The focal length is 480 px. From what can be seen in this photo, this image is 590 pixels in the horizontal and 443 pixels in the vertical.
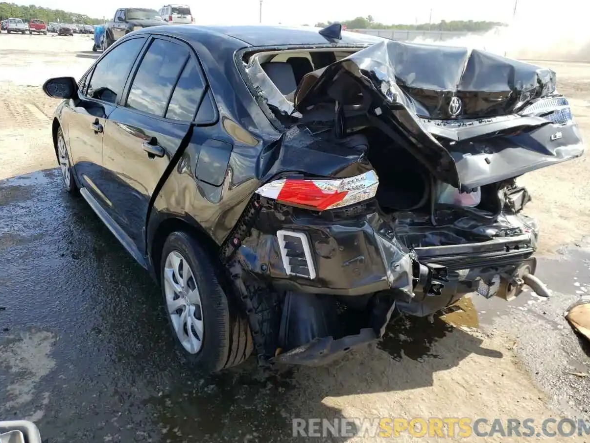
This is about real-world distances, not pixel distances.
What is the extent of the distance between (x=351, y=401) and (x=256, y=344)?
0.66 meters

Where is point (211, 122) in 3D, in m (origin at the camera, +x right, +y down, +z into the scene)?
(-0.43, -0.52, 2.49)

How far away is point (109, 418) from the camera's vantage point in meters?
2.41

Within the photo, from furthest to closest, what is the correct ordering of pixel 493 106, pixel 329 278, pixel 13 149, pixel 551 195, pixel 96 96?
pixel 13 149 > pixel 551 195 > pixel 96 96 > pixel 493 106 > pixel 329 278

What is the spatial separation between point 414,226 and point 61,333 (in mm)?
2286

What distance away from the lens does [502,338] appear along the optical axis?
10.3 feet

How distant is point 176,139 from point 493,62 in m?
1.77

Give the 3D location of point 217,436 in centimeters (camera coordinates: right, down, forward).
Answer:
(-38, 104, 232)

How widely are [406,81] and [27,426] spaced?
6.82ft

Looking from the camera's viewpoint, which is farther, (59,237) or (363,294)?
(59,237)

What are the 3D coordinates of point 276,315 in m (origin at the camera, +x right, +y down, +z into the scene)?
(-0.09, 0.46, 2.34)

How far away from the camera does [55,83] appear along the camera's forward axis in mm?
4293

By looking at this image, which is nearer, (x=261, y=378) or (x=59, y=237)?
(x=261, y=378)

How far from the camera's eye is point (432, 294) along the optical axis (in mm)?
2327

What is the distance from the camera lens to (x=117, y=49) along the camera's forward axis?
389cm

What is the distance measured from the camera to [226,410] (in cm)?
248

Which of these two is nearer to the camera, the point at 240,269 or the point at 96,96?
the point at 240,269

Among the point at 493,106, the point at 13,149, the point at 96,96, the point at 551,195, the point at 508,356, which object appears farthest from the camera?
the point at 13,149

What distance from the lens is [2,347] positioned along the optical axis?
2.91 metres

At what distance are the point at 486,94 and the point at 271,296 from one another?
59.0 inches

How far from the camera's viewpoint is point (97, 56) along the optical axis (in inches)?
893

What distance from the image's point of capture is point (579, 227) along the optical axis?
190 inches

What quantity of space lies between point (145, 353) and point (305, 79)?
1.86 meters
